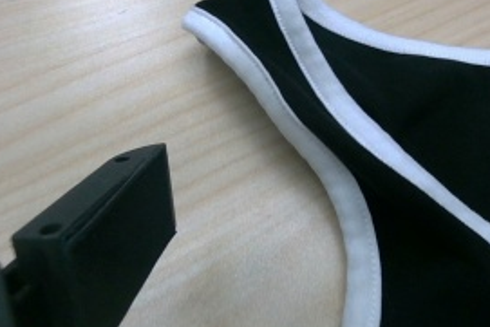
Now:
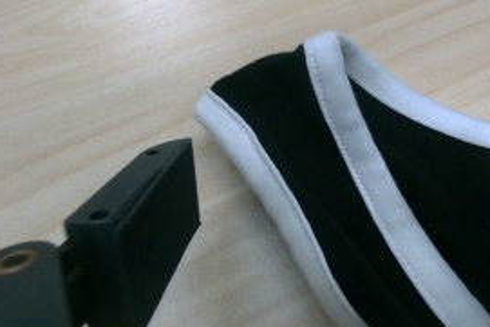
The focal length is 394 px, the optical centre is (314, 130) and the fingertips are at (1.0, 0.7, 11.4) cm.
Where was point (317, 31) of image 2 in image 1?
out of view
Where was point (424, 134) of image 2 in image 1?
[356, 47]
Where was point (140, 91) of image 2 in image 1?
[137, 21]
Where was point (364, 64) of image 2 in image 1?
out of view
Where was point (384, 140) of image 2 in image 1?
[326, 45]
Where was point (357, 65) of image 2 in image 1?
out of view
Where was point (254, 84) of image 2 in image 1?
[228, 3]
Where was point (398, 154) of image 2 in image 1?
[338, 57]
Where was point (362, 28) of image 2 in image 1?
out of view
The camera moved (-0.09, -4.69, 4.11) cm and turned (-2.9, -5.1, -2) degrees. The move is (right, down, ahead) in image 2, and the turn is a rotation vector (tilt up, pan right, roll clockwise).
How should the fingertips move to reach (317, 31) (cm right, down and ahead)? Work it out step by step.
In image 1: out of view, so can't triangulate
Depth by eye: about 16.1 cm
Right of the camera = (x - centre x) * depth / focal length = (317 - 314) * 16.1 / 394 = 0.1 cm
Down from the camera = (y - centre y) * depth / focal length = (31 - 130) * 16.1 / 394 = -4.0 cm
Offset = (right, down, depth) - fingertips = (0.1, -4.0, 16.1) - (1.0, 0.7, 11.4) = (-0.9, -4.7, 4.7) cm
If I closed now, would that point be between the fingertips? no
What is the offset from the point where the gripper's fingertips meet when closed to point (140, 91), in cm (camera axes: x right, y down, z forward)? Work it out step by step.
In image 1: (137, 21)
Lens distortion: small
With the camera's turn undone = (137, 21) rotated by (2.9, 5.1, 2) degrees = (179, -2)
Disparity in y = -2 - 91 = -93 px
Pixels from centre = -2 - 130 = -132 px
Depth = (focal length * move down - pixels from centre * move ahead) / disparity = (394 * (-4.69) - (-132) * 4.11) / (-93) = (-1847.86 - (-542.52)) / (-93) = -1305.34 / (-93) = 14.0 cm
Right of the camera = (x - centre x) * depth / focal length = (140 - 314) * 14.0 / 394 = -6.2 cm
Down from the camera = (y - centre y) * depth / focal length = (91 - 130) * 14.0 / 394 = -1.4 cm
Offset = (right, down, depth) - fingertips = (-6.2, -1.4, 14.0) - (1.0, 0.7, 11.4) = (-7.2, -2.1, 2.6) cm
If I closed now, would that point be between the fingertips? no
